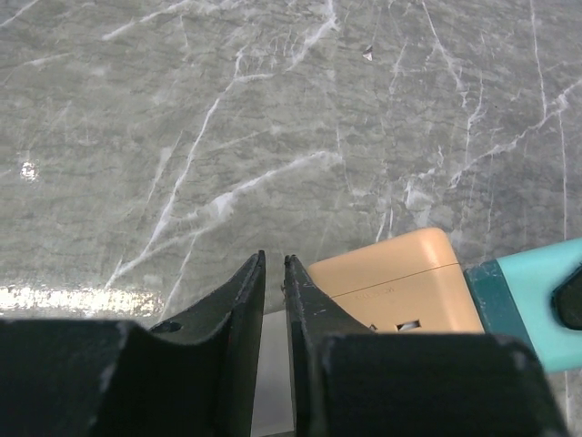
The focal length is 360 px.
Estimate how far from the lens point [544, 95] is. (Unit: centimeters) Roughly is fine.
36

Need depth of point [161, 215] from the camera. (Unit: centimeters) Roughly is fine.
19

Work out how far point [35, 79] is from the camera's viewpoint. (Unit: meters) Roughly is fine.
0.20

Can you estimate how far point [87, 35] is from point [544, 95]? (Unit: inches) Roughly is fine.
16

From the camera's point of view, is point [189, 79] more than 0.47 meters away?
No.

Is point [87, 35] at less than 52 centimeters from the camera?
Yes.

